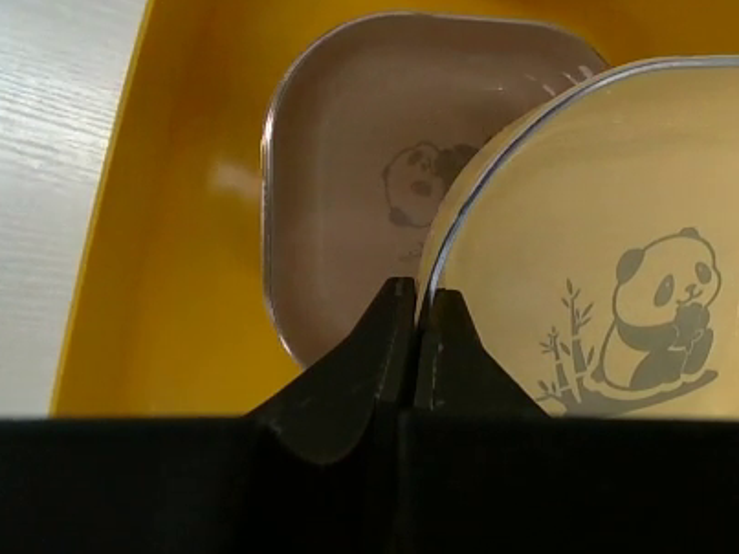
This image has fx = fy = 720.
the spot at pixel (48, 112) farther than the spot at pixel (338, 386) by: 19 cm.
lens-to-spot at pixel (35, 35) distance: 27 cm.
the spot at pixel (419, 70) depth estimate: 27 cm.
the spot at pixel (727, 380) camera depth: 19 cm.
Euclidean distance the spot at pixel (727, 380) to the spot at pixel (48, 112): 25 cm.
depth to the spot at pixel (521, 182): 16 cm.
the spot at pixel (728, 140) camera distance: 16 cm.
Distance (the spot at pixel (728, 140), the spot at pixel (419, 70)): 13 cm.
